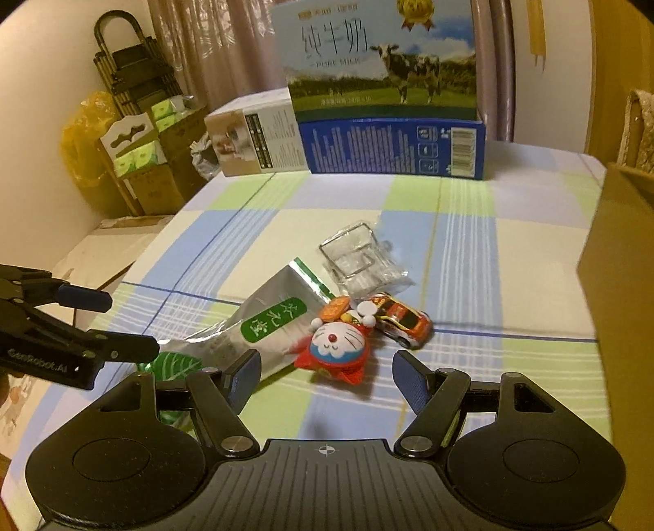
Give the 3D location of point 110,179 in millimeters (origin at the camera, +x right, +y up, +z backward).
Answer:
(-1028, 491, -1137)

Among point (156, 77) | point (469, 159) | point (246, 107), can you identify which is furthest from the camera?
point (156, 77)

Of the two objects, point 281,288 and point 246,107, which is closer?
point 281,288

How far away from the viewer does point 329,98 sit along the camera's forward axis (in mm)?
388

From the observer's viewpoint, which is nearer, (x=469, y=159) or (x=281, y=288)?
(x=281, y=288)

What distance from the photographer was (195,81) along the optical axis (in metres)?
1.419

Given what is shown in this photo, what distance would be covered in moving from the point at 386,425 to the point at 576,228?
0.340 metres

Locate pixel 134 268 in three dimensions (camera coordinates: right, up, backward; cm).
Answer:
(-29.7, 2.1, -40.8)

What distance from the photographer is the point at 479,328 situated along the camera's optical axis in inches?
9.36

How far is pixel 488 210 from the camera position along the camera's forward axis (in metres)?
0.345

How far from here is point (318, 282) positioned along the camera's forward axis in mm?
287

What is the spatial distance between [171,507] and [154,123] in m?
1.597

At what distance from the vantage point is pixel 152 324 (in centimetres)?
31.6

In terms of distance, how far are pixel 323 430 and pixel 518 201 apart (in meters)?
0.370

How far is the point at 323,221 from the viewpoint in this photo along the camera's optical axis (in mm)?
388

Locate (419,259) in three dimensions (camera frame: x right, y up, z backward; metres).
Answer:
(0.097, 0.023, -0.308)

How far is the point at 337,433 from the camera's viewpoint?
0.202 meters

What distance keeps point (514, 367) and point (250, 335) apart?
213 millimetres

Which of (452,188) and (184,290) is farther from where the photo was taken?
(452,188)

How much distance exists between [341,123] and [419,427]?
439mm

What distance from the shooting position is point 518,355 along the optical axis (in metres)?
0.210

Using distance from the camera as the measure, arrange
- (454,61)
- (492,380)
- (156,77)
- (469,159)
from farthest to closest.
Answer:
1. (156,77)
2. (469,159)
3. (454,61)
4. (492,380)

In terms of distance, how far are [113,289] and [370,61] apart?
2.673 feet
